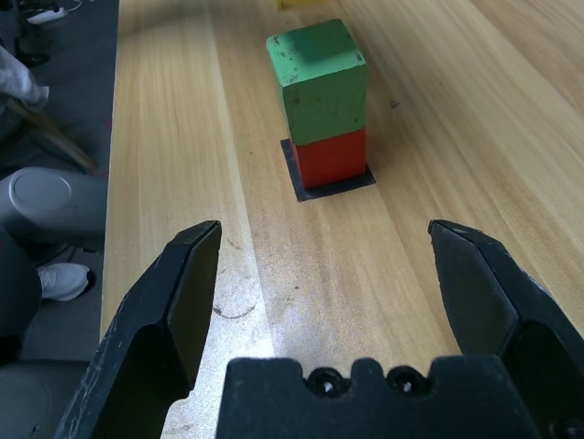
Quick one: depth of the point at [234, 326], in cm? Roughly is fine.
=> 18 centimeters or so.
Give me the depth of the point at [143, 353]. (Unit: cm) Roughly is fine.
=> It's roughly 8 centimeters from the lens.
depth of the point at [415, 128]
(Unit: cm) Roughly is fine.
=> About 24 centimeters.
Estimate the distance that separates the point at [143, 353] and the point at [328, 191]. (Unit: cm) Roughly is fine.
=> Approximately 16 centimeters.
